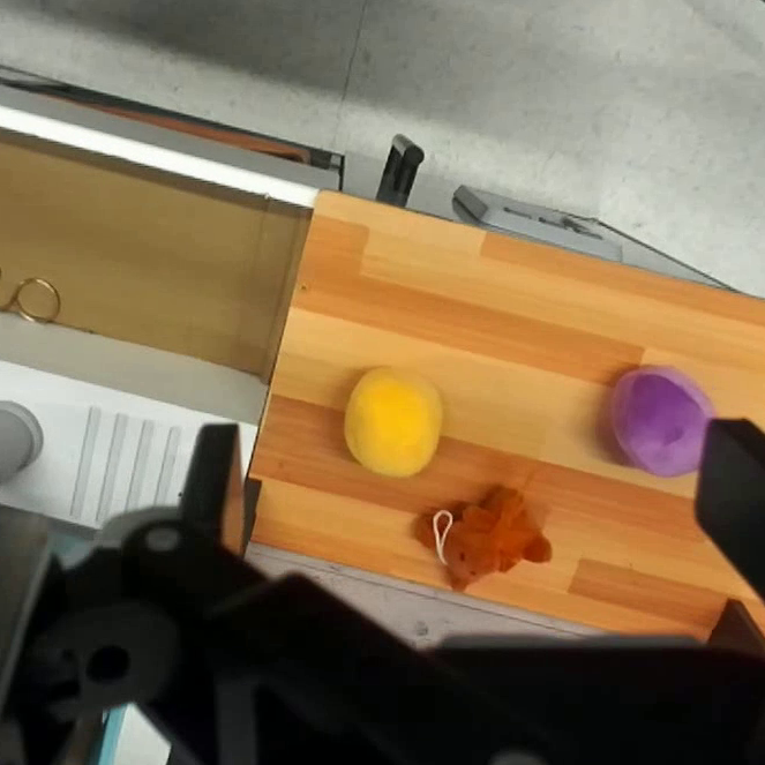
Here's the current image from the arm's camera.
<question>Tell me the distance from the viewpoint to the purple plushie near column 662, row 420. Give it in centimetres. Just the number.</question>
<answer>49.0</answer>
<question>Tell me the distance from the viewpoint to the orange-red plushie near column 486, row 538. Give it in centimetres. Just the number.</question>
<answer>54.0</answer>
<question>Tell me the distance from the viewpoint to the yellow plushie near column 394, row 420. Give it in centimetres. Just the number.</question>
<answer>51.0</answer>
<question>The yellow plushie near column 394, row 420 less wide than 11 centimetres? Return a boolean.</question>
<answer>true</answer>
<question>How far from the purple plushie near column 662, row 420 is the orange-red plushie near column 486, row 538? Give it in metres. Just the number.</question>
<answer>0.131</answer>
